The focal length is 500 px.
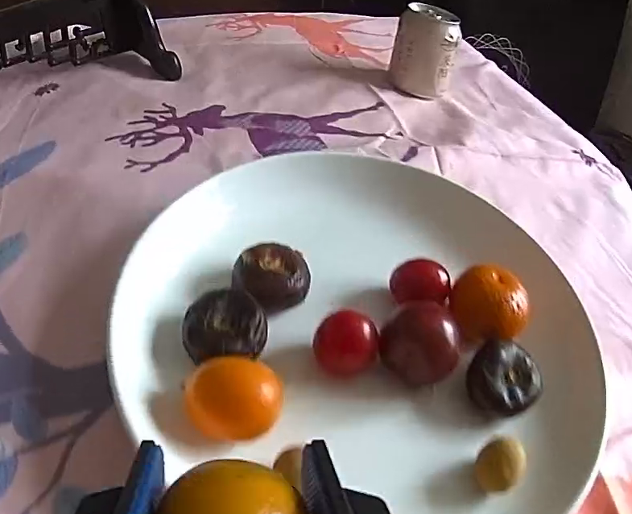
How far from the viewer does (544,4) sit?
1472mm

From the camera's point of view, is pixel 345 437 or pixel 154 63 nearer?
pixel 345 437

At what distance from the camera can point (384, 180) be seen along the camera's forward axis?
318mm

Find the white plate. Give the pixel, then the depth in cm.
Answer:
(344, 195), 31.4 cm

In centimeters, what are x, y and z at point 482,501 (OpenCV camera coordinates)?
(8.0, 10.7, 19.7)

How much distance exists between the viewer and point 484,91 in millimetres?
525

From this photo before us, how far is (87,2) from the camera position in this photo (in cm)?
40.3

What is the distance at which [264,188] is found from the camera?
0.295m

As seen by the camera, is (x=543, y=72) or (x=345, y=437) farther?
(x=543, y=72)

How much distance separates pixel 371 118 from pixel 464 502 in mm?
325

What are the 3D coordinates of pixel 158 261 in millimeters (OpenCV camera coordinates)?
(-79, 1, 240)

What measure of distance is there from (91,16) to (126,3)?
0.038m

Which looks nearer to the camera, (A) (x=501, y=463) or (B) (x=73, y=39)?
(A) (x=501, y=463)

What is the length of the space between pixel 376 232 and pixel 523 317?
10.5cm

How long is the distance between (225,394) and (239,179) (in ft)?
0.474

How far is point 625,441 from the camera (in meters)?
0.237

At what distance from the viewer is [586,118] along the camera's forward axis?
1397 millimetres

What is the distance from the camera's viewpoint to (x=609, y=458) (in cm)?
22.8
